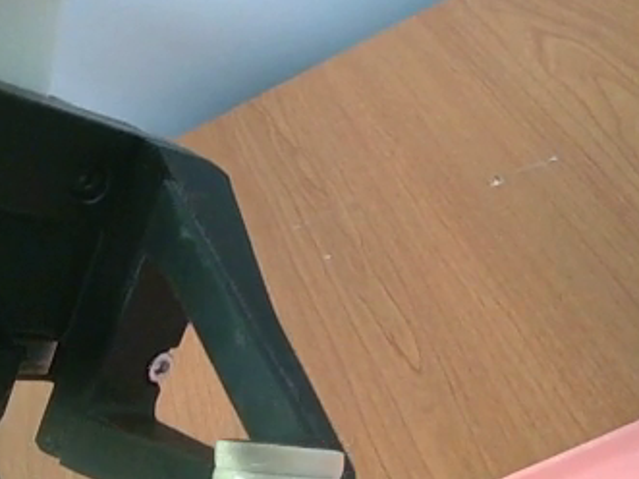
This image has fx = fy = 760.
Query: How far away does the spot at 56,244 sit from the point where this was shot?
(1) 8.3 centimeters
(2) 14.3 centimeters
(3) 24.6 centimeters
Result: 2
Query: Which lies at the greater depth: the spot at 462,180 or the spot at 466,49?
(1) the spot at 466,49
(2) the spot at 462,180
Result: 1
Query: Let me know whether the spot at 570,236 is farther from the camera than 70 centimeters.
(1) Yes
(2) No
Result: 2
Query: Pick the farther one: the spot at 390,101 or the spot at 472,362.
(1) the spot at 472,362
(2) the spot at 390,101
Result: 2
